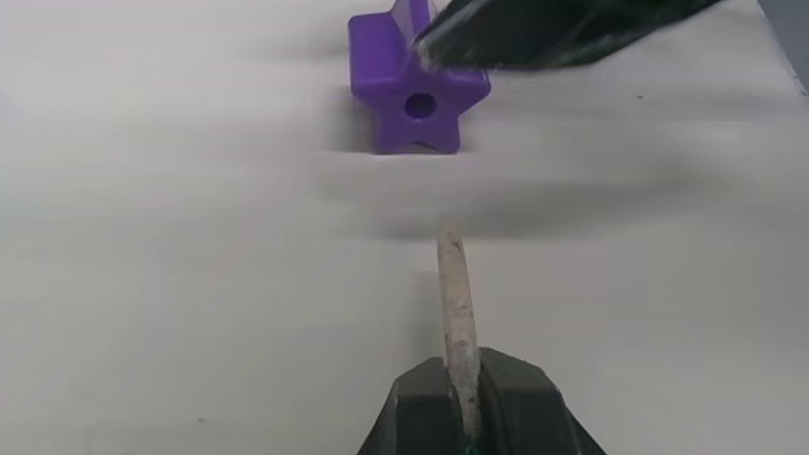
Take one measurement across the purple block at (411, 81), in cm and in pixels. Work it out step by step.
True size ≈ 4.4 cm
Edges: (367, 14), (457, 150)
Apparent size = √((457 − 367)² + (150 − 14)²) = 163 px
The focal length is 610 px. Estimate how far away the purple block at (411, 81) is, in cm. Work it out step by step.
Distance = focal length × true size ÷ apparent size = 610 × 4.4 ÷ 163 = 16.5 cm
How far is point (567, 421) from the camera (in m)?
0.071
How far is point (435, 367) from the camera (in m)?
0.092
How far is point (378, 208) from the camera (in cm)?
14.4
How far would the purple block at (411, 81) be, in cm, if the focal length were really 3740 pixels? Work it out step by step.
Distance = focal length × true size ÷ apparent size = 3740 × 4.4 ÷ 163 = 101.0 cm
